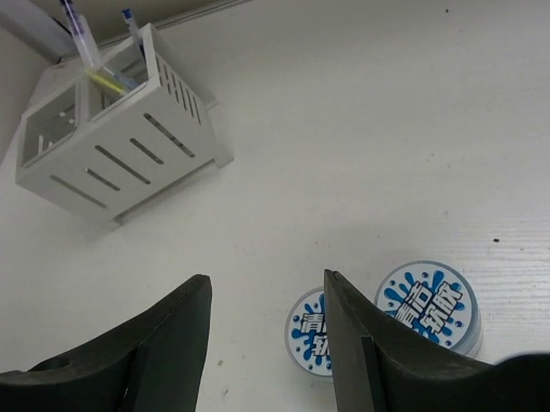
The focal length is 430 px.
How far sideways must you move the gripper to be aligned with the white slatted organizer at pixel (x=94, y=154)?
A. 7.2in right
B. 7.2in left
B.
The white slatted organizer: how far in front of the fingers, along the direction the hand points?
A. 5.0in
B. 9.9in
B.
